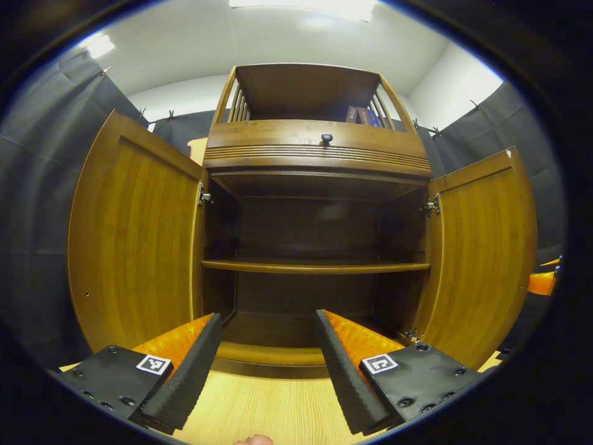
Q1. the depth at the brown wooden shoe cabinet at 315,151?
A1. About 42 centimeters

Q2. the surface at 118,225 or the surface at 244,287 nearer to camera
A2. The surface at 118,225

Q3. depth from camera for the surface at 412,178
A3. About 43 centimeters

Q4. In the actual world, the surface at 382,343 is how far from the brown wooden shoe cabinet at 315,151?
A4. About 42 centimeters

Q5. whats closer to the camera the surface at 382,343 or the surface at 265,231
A5. The surface at 382,343

Q6. need distance the surface at 412,178 to the surface at 265,231
A6. About 55 centimeters

Q7. distance camera the surface at 258,353
A7. About 42 centimeters

Q8. Find the depth of the surface at 117,141.
A8. About 15 centimeters

